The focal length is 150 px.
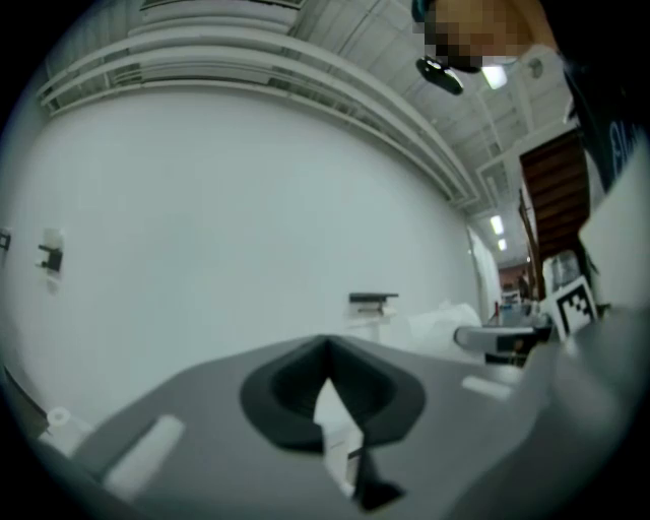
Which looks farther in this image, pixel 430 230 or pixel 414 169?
pixel 414 169

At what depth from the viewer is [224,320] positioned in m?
0.489

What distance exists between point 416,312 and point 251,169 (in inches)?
55.09

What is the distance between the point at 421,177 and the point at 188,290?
2.550 meters

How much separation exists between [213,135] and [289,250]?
803mm

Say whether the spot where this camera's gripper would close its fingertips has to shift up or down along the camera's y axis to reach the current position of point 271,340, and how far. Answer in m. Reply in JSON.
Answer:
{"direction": "down", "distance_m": 0.269}

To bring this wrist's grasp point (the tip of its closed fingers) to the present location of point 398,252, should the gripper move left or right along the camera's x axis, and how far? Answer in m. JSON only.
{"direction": "right", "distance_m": 0.513}

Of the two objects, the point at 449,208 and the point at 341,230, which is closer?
the point at 341,230

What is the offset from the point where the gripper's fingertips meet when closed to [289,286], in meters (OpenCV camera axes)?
(-0.164, 0.062, 0.526)

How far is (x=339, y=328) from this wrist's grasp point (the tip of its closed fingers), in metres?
0.654

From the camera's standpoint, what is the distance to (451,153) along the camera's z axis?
1.248 meters

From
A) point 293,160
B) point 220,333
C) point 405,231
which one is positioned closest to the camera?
point 220,333

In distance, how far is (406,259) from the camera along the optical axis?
1074mm

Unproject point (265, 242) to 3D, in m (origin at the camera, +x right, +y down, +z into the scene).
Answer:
(-0.261, -0.076, 0.629)

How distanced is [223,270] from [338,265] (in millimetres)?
521

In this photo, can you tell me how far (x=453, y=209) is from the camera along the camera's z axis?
220.3 cm

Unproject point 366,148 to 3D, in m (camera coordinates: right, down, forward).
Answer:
(0.367, -1.033, 1.214)

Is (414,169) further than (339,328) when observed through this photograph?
Yes

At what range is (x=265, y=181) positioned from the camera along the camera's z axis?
0.687m

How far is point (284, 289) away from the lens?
0.624 m

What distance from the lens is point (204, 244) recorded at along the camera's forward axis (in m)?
0.508

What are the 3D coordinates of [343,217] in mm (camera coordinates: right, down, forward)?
(100, -245, 867)

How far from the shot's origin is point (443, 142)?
1142mm

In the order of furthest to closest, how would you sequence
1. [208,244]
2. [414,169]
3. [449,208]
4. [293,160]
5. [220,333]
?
[449,208], [414,169], [293,160], [208,244], [220,333]

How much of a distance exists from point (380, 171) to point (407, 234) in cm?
61.0

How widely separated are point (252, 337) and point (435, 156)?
2287mm

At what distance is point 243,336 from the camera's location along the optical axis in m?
0.505
